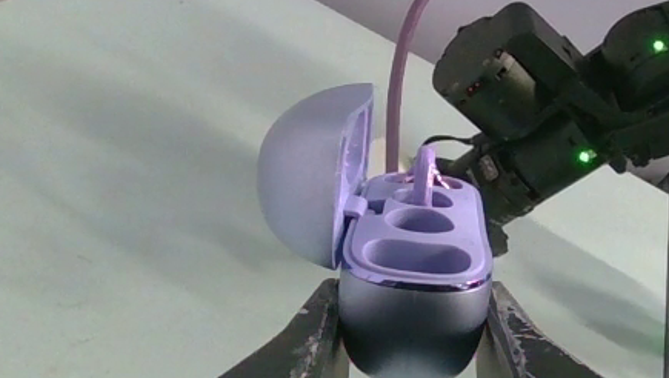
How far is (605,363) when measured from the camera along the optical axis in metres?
0.559

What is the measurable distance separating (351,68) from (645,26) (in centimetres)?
42.5

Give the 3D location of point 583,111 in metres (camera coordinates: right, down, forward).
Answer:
(0.147, -0.046, 0.378)

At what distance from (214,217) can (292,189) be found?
422 mm

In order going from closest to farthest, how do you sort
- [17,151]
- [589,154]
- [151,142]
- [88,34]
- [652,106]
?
[652,106], [589,154], [17,151], [151,142], [88,34]

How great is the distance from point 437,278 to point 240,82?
589mm

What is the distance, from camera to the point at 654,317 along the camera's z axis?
24.35 inches

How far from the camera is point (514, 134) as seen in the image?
0.395 metres

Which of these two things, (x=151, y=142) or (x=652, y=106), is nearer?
(x=652, y=106)

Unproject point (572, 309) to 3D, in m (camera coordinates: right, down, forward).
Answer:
(0.223, 0.113, 0.594)

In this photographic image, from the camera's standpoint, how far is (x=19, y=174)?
0.527m

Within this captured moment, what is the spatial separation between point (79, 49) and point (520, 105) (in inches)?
17.27

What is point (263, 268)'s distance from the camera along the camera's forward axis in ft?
1.731

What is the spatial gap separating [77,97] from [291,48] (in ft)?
0.784

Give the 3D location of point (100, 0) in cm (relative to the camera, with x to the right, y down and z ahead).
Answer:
(-23.2, -18.9, 70.9)

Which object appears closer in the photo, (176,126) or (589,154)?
(589,154)

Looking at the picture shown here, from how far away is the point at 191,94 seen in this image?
0.648 metres

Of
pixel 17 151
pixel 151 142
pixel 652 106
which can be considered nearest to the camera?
pixel 652 106

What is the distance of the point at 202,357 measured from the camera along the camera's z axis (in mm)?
460

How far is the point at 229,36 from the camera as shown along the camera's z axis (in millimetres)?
733

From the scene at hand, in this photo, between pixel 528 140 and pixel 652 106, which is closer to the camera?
pixel 652 106

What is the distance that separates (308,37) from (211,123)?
205 mm

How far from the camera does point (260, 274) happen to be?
20.59 inches
